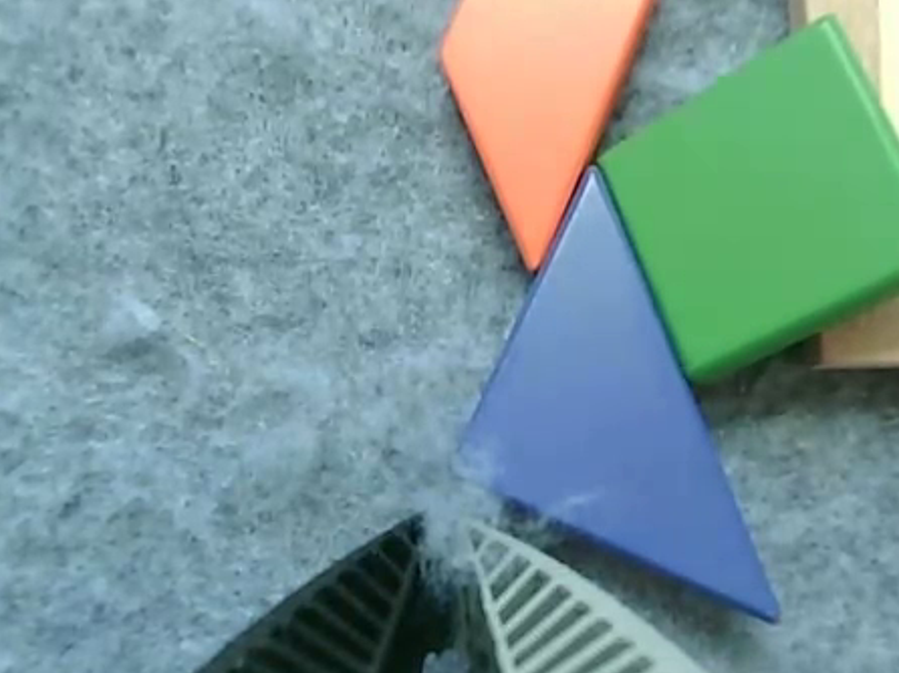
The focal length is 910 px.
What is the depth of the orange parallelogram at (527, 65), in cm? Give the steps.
True span ~ 2.6 cm
Opposite edges: (446, 32), (618, 102)
Span in the image = sqrt((618 - 446)**2 + (102 - 32)**2) = 186 px
Distance = focal length * true span / span in the image = 910 * 2.6 / 186 = 12.7 cm
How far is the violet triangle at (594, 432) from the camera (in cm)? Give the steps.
True span ~ 3.0 cm
Opposite edges: (482, 480), (692, 391)
Span in the image = sqrt((692 - 482)**2 + (480 - 391)**2) = 228 px
Distance = focal length * true span / span in the image = 910 * 3.0 / 228 = 12.0 cm
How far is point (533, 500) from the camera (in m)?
0.120
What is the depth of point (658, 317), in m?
0.122
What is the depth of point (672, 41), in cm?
13.4
